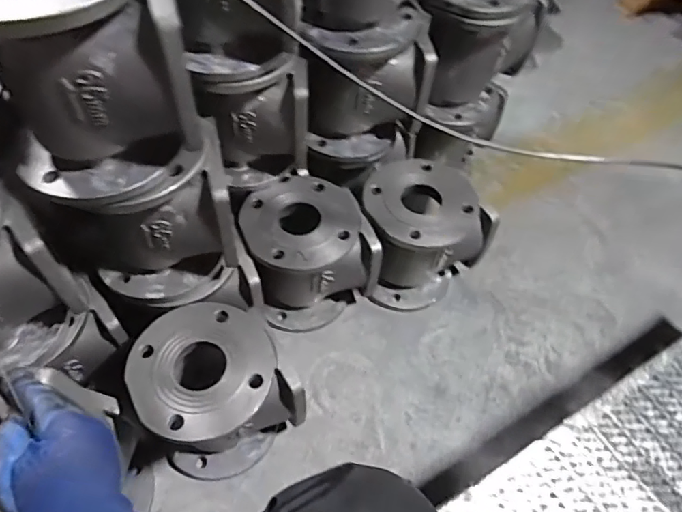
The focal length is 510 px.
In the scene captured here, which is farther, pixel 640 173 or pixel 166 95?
pixel 640 173

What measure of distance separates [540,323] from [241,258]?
562mm

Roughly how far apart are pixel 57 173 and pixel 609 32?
4.735 ft

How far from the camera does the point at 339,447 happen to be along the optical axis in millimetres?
781

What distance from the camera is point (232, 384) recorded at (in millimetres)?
613

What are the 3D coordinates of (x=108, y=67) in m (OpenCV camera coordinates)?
(-0.194, -0.157, 0.413)

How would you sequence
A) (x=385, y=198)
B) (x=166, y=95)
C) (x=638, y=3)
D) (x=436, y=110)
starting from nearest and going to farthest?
1. (x=166, y=95)
2. (x=385, y=198)
3. (x=436, y=110)
4. (x=638, y=3)

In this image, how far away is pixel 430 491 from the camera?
0.763 metres

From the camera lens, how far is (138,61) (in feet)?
1.363

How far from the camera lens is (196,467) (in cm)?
72.7

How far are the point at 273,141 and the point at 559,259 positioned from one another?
0.611m

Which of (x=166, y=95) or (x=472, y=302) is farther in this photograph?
(x=472, y=302)

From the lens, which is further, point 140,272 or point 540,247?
point 540,247

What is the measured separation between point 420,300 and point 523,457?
0.365 meters

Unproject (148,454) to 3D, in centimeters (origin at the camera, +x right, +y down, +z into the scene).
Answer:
(-28.2, 29.0, 72.8)

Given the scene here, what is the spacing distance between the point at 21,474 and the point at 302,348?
0.571 m

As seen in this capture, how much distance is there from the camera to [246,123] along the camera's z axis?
714 millimetres

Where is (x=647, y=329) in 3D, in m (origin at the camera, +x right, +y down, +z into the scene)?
(0.552, 0.133, 0.956)

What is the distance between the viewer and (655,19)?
150.6 cm

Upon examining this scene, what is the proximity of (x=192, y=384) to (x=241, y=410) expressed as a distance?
0.125 meters

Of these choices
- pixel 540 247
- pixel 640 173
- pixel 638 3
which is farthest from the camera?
pixel 638 3

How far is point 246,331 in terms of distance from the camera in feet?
2.165

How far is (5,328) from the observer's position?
1.856ft
